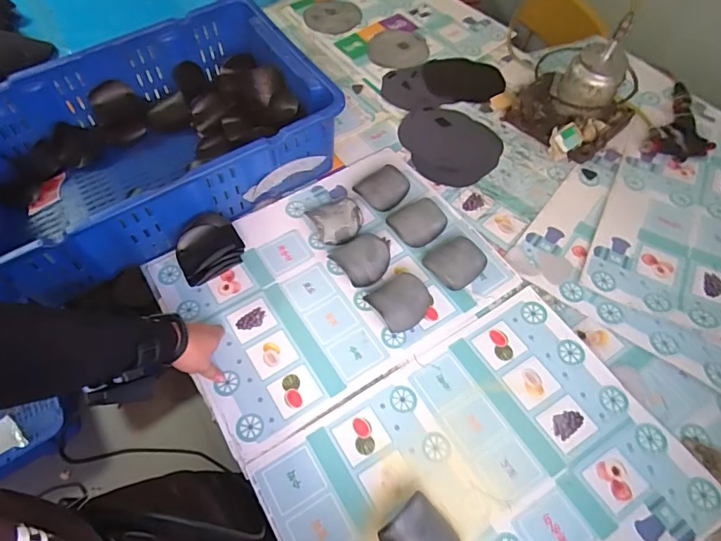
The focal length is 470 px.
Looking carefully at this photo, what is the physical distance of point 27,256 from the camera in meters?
0.660

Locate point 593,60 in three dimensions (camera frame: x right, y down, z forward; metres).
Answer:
(0.454, -0.412, 0.939)

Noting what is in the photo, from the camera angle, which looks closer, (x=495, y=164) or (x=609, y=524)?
(x=609, y=524)

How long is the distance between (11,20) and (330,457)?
1.551m

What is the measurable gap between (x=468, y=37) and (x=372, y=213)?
2.206 ft

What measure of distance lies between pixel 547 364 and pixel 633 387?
0.128 metres

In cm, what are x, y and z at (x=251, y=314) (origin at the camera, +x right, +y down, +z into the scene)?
(-18.6, 7.5, 78.3)

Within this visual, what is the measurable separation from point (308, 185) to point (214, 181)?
22.0cm

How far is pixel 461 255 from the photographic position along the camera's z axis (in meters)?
0.789

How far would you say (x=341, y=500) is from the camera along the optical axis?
63.7 cm

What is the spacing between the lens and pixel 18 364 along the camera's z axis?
414mm

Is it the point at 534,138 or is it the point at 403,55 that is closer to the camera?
the point at 534,138

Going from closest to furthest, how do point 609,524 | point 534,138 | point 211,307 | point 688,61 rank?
1. point 609,524
2. point 211,307
3. point 534,138
4. point 688,61

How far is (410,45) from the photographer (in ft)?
3.951

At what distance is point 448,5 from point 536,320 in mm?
997

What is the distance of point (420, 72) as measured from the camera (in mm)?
1152

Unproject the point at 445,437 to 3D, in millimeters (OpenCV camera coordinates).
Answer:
(122, 242, 688)

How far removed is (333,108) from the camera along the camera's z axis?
2.645 feet

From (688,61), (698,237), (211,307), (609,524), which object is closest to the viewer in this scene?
(609,524)

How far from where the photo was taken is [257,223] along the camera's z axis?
0.886 meters

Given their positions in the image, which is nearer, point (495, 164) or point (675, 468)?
point (675, 468)

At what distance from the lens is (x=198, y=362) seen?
2.145 ft

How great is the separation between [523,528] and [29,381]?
61.3 centimetres
